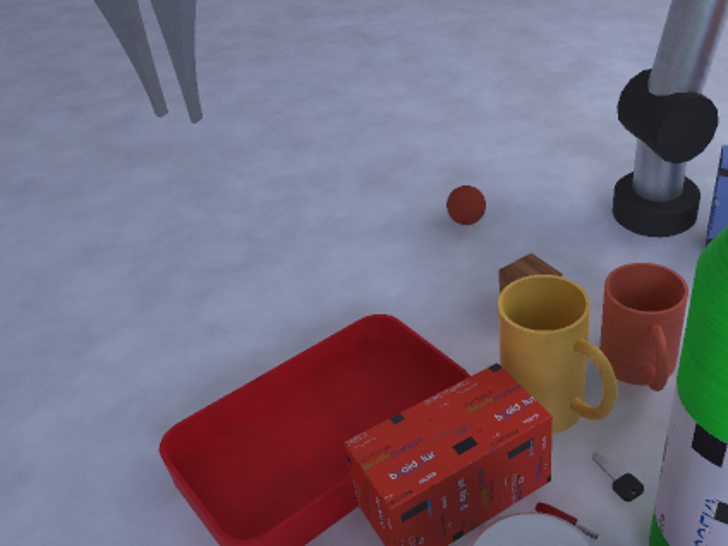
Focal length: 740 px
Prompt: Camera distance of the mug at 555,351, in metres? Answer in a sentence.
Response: It's 0.511 meters away.

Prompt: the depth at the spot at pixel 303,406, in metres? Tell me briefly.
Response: Maybe 0.628 meters.

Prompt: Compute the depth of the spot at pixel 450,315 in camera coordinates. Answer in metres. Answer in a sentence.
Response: Its depth is about 0.696 meters.

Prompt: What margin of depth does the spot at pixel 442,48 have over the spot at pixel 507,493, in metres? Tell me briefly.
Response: Something like 0.718 meters.

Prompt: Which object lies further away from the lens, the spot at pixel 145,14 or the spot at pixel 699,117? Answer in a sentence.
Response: That would be the spot at pixel 145,14.

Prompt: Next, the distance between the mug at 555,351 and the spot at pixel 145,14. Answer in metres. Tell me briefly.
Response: Straight line: 1.250 meters.

